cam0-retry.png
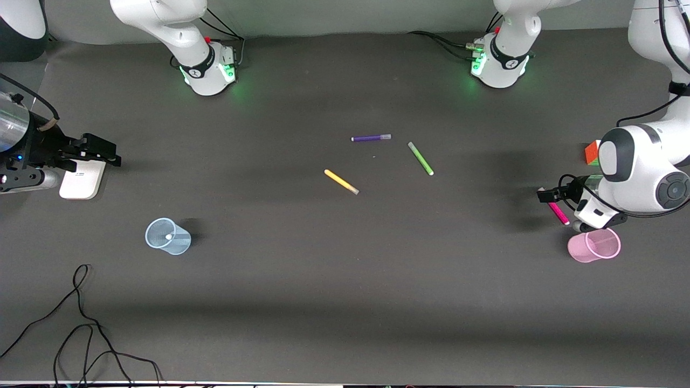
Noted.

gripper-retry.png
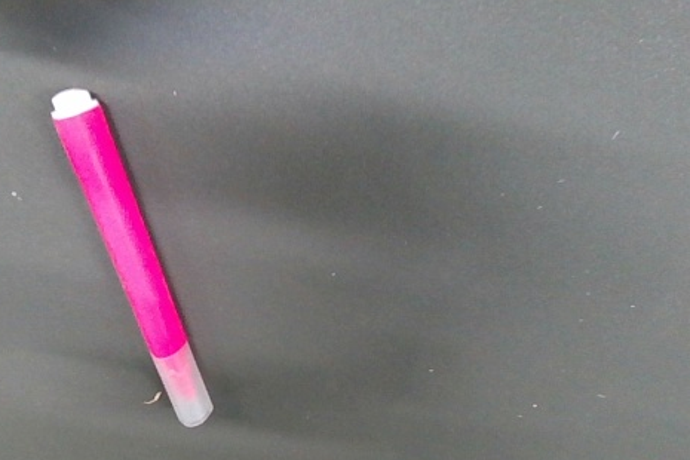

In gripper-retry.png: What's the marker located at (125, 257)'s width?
Close to 15 millimetres.
